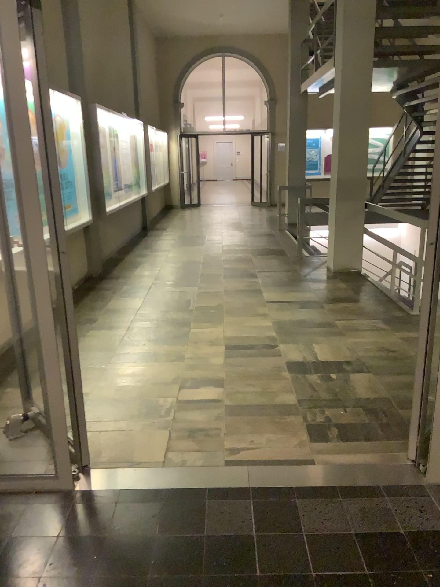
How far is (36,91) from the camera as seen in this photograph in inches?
76.4

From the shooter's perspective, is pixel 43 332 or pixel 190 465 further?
pixel 190 465

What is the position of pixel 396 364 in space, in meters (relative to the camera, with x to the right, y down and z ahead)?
(1.28, 0.56, 3.51)

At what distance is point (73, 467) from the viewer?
234 cm

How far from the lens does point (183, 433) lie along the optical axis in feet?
8.89

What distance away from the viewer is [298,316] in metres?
4.63

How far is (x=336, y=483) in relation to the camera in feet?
7.41

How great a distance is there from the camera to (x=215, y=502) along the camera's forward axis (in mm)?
2152

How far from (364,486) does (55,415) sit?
1434 millimetres

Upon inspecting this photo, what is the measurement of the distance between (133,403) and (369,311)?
2.65 metres

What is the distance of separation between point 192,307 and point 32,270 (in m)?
2.95

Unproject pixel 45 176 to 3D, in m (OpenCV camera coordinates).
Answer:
(-0.72, -0.46, 2.03)

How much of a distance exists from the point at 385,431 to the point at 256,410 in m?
0.74

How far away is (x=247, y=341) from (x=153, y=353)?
78 centimetres

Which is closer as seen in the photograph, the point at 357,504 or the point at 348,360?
the point at 357,504

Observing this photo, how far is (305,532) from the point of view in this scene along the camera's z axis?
198 centimetres

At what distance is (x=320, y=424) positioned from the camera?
109 inches

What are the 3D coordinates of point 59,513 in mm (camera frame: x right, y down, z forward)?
(-689, 978, 2107)

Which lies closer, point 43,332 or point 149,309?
point 43,332

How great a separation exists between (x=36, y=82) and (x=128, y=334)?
2.62m

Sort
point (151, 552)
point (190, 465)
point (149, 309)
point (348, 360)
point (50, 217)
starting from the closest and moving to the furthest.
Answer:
point (151, 552)
point (50, 217)
point (190, 465)
point (348, 360)
point (149, 309)

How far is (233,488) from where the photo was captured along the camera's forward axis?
2242mm

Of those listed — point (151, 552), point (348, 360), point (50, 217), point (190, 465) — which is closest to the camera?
point (151, 552)
